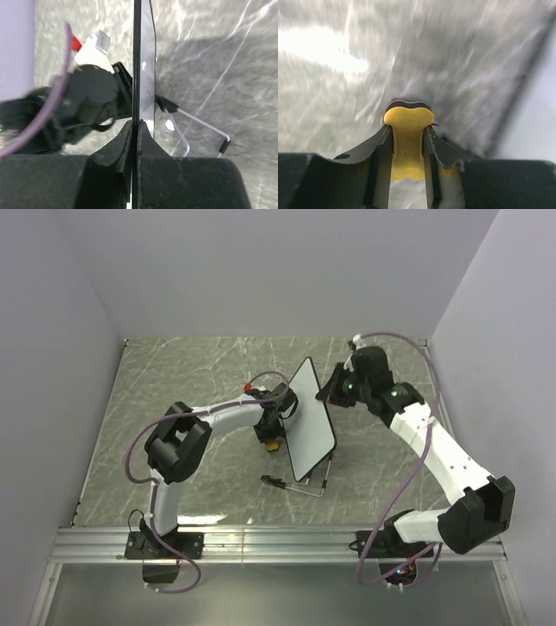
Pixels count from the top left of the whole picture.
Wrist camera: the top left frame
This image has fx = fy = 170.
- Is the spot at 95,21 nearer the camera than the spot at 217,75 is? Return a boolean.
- false
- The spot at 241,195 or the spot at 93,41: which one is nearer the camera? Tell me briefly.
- The spot at 241,195 is the nearer one.
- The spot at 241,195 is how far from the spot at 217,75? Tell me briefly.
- Around 32 centimetres, point to point.
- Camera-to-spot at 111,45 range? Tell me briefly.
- Maybe 45 centimetres.
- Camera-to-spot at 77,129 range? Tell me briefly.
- The spot at 77,129 sits about 22 centimetres away.
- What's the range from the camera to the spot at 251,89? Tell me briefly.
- Approximately 29 centimetres.
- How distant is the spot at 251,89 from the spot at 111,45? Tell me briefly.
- They're about 34 centimetres apart.
